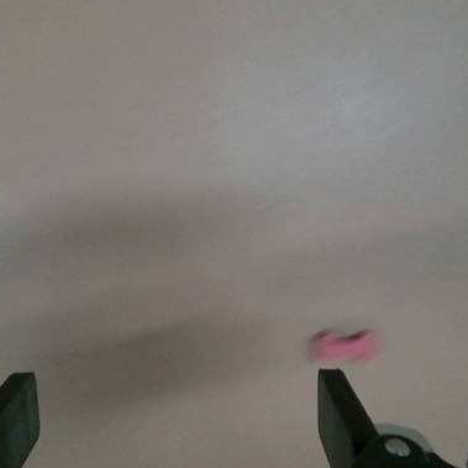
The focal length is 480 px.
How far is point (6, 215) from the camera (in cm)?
28.4
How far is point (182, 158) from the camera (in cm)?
28.1
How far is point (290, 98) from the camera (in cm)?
27.8
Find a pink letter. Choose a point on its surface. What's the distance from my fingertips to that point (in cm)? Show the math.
Where the fingertips would meet: pixel (178, 378), depth ≈ 16.4 cm
Pink letter: pixel (347, 343), depth ≈ 28.0 cm
Ahead = object depth - fingertip depth = 28.0 - 16.4 = 11.6 cm
Right of the fingertips ≈ 9.1 cm
Down from the fingertips ≈ 2.2 cm
Straight-line distance = √(ahead² + right² + down²) = √(11.6² + 9.1² + 2.2²) = 14.9 cm
